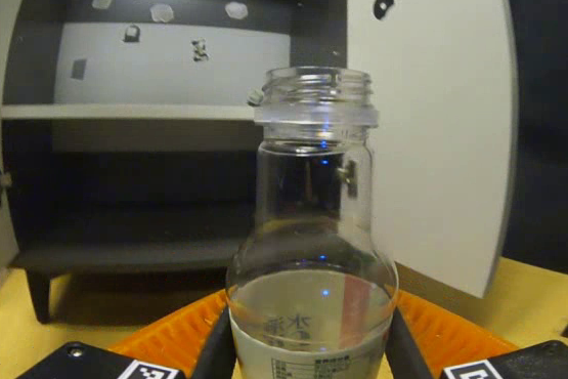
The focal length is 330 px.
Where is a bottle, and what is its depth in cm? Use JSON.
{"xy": [309, 278], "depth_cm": 9.4}
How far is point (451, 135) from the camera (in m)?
0.28
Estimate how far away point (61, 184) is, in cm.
46.7
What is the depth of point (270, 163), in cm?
10.0
